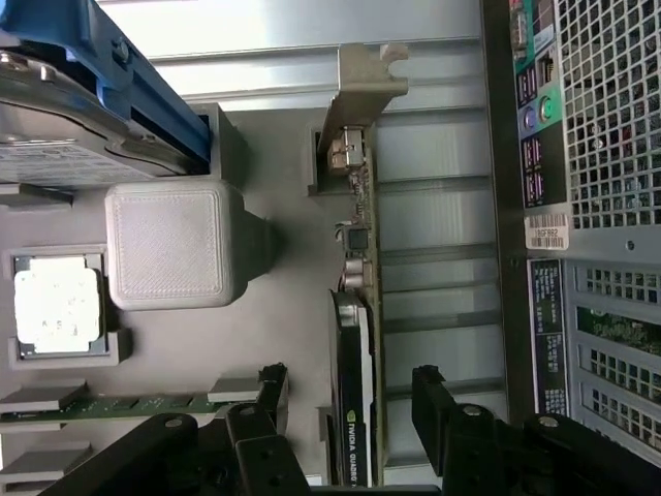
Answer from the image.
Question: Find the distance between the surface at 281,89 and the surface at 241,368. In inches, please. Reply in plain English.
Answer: The surface at 281,89 and the surface at 241,368 sit about 6.3 inches from each other.

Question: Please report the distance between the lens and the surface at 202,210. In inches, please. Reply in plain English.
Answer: The surface at 202,210 has a depth from the camera of 3.5 inches.

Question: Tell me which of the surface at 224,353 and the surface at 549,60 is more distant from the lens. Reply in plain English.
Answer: Comparing the surface at 224,353 with the surface at 549,60, the object at greater depth is the surface at 224,353.

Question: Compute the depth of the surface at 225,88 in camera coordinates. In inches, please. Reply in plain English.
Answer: The surface at 225,88 has a depth from the camera of 9.1 inches.

